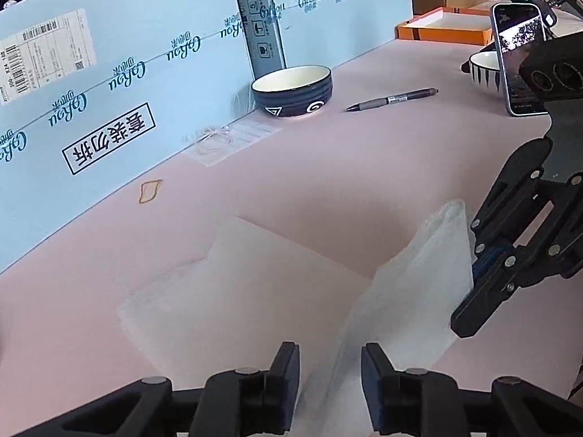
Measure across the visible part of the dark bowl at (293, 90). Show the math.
Actual size ~ 10.7 cm
Opposite edges: (254, 98), (333, 85)
Size in pixels = sqrt((333 - 254)**2 + (98 - 85)**2) = 80 px
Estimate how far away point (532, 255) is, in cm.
20.2
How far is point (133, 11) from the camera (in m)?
0.419
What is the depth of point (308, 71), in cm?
59.5
